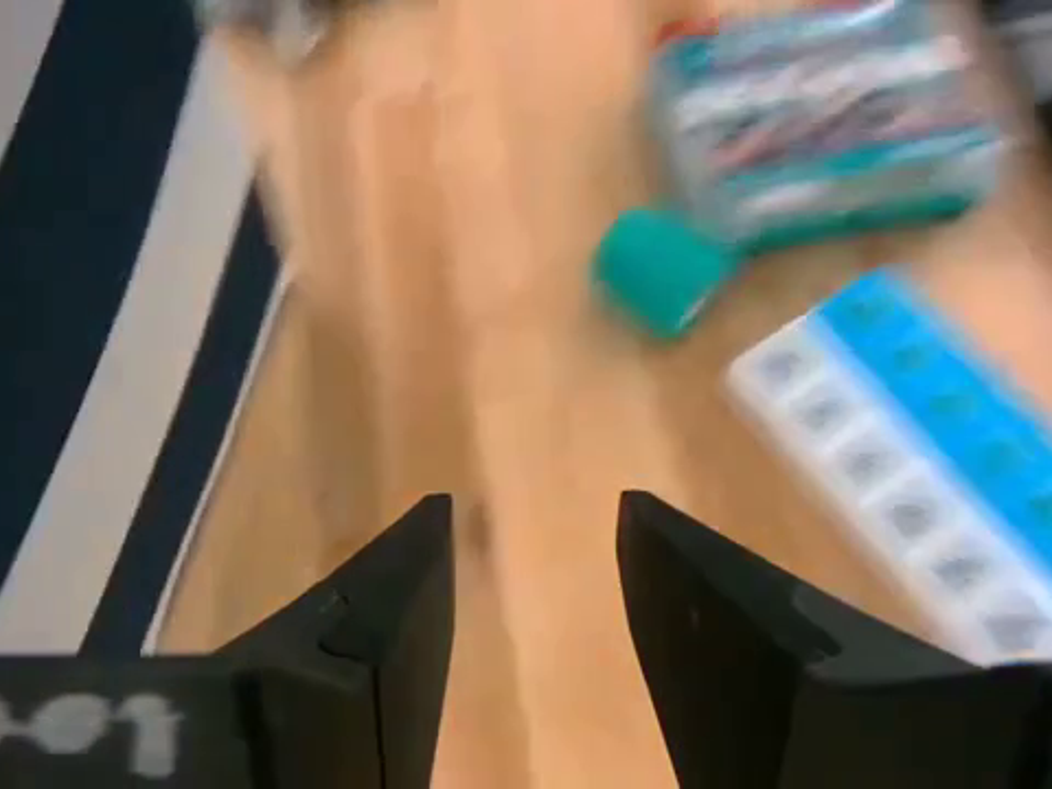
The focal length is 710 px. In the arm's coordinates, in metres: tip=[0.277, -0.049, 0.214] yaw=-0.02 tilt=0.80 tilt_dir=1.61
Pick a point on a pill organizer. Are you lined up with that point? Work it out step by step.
Pill organizer: at (1031, 559)
Where the gripper would land, going straight down: (536, 665)
Error right in the image ≈ 0.196 m
Error up in the image ≈ 0.034 m
Image right, in the arm's axes = (cos(yaw), sin(yaw)) = (cos(-0.02), sin(-0.02)) = (1.000, -0.020)
Image up, in the arm's axes = (-sin(yaw), cos(yaw)) = (0.020, 1.000)
Move = error right × image right + error up × image up = 0.196 × (1.000, -0.020) + 0.034 × (0.020, 1.000) = (0.197, 0.030) m
New position = tip + move = (0.277, -0.049) + (0.197, 0.030) = (0.474, -0.019) m
Distance to move = √(0.197² + 0.030²) = 0.199 m
Lined up (within 0.02 m)? 0.199 ≥ 0.02, so no
